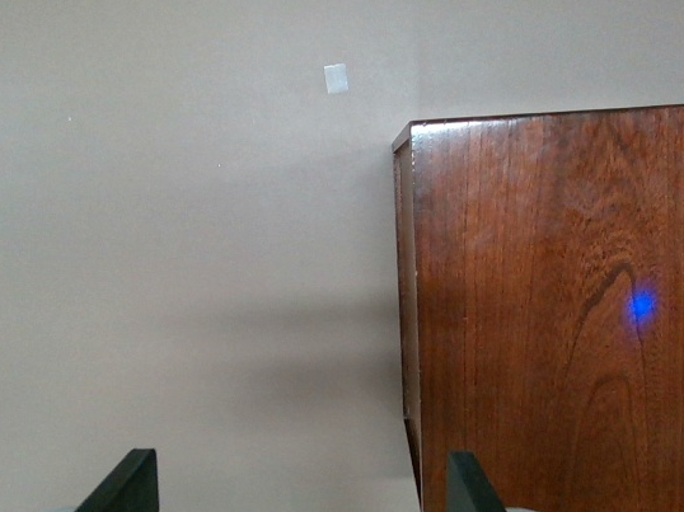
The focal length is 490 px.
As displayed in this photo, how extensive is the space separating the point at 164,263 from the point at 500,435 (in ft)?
1.367

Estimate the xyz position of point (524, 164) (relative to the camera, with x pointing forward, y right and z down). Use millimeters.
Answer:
(363, 133, -66)

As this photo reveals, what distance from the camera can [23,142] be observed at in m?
0.572

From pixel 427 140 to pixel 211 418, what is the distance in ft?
1.472

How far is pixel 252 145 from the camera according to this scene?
568mm

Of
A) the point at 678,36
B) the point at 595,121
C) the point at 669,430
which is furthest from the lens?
the point at 678,36

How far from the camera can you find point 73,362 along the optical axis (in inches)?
24.01

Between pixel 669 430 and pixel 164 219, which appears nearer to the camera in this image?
pixel 669 430

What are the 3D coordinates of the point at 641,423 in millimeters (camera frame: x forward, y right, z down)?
(388, 239, 134)

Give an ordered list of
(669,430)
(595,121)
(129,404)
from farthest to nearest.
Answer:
(129,404) > (669,430) > (595,121)

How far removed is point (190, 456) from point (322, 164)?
408mm

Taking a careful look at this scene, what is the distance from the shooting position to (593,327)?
378mm

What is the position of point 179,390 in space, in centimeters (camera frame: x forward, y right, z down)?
(61.1, -20.5, 17.0)

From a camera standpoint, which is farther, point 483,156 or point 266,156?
point 266,156

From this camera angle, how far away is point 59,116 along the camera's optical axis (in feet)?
1.861

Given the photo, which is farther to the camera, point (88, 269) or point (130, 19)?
point (88, 269)

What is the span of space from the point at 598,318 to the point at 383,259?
257 millimetres

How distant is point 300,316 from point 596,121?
14.71 inches

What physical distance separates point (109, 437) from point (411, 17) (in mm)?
628

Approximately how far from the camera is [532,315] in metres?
0.377

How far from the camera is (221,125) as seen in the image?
565 millimetres

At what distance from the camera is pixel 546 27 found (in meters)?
0.545

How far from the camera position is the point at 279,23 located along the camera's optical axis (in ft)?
1.800
